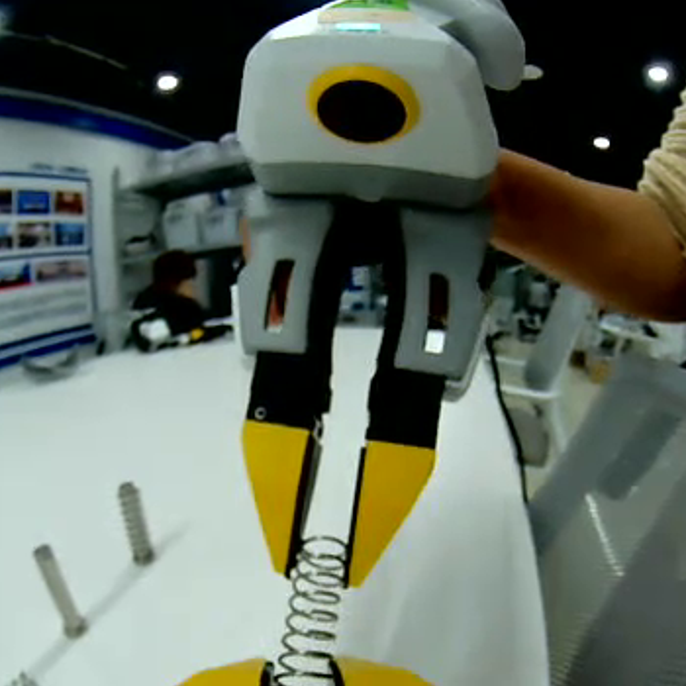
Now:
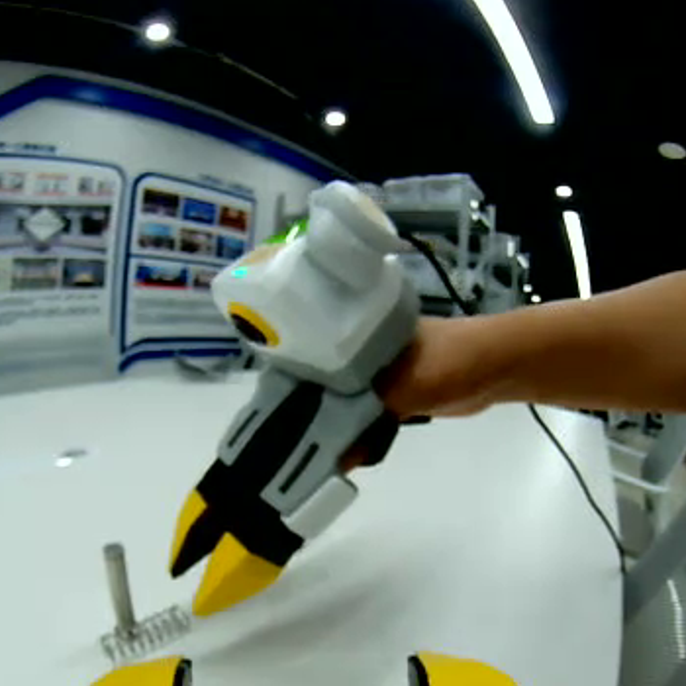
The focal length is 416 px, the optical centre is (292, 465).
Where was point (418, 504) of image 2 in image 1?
hidden
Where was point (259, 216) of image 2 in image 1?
[96, 195]
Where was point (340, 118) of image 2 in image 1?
[172, 81]
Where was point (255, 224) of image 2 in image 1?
[93, 204]
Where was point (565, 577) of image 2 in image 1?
[461, 524]
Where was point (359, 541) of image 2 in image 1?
[216, 536]
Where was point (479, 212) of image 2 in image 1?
hidden
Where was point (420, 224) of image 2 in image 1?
hidden
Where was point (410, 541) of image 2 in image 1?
hidden
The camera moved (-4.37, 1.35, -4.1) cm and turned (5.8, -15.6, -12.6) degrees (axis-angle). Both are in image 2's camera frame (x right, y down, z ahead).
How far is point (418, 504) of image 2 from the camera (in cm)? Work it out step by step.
Match in image 1: hidden, so can't triangulate
Depth by eye ~ 41.9 cm
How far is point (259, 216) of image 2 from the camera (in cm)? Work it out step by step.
Match in image 1: (96, 195)
Lens distortion: too large to triangulate
Depth by eye ~ 251.1 cm
